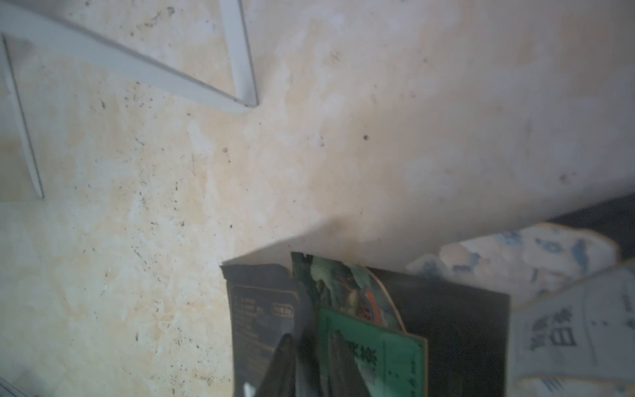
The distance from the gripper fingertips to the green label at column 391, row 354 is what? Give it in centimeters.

3.1 centimeters.

